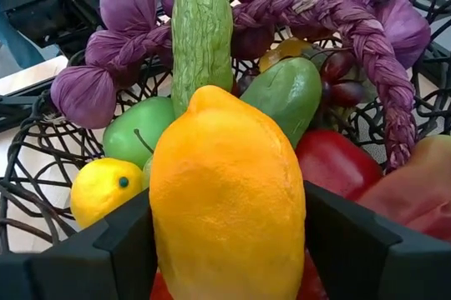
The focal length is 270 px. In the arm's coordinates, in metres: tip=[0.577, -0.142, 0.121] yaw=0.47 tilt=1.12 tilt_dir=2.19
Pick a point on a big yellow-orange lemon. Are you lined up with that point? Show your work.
Big yellow-orange lemon: pixel (226, 200)
Spot straight below the gripper: (235, 196)
Offset right in the image: about 0.002 m
Offset up in the image: about -0.019 m
Image right, in the arm's axes = (cos(yaw), sin(yaw)) = (cos(0.47), sin(0.47)) = (0.892, 0.453)
Image up, in the arm's axes = (-sin(yaw), cos(yaw)) = (-0.453, 0.892)
Move = offset right * image right + offset up * image up = 0.002 * (0.892, 0.453) + (-0.019) * (-0.453, 0.892) = (0.010, -0.016) m
Target = tip + move = (0.577, -0.142) + (0.010, -0.016) = (0.587, -0.158) m
Length of the move = sqrt(0.010^2 + (-0.016)^2) = 0.019 m
Lined up (within 0.02 m)? 0.019 < 0.02, so yes
